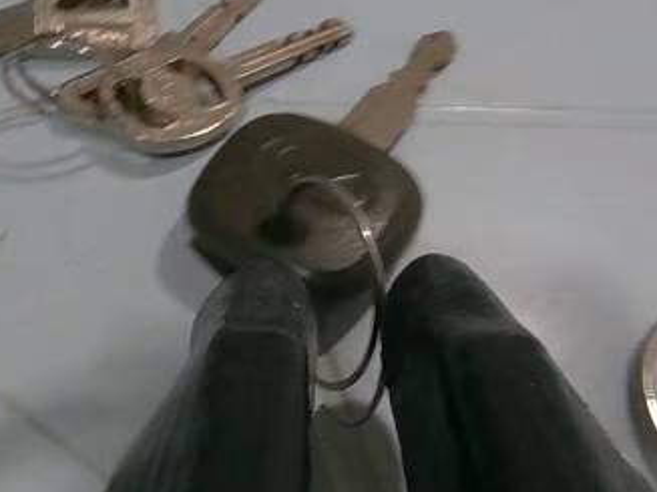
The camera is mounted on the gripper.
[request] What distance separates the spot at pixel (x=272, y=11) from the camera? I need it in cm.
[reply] 16.6 cm
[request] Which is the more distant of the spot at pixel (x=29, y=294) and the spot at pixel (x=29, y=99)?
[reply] the spot at pixel (x=29, y=99)
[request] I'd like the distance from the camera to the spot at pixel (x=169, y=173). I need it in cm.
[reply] 13.5 cm
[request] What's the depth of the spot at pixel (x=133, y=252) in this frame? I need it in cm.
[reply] 12.5 cm
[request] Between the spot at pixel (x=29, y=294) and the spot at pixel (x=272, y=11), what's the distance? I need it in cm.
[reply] 8.0 cm
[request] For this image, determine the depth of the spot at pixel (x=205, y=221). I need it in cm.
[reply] 12.6 cm
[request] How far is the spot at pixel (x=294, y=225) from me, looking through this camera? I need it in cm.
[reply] 13.1 cm
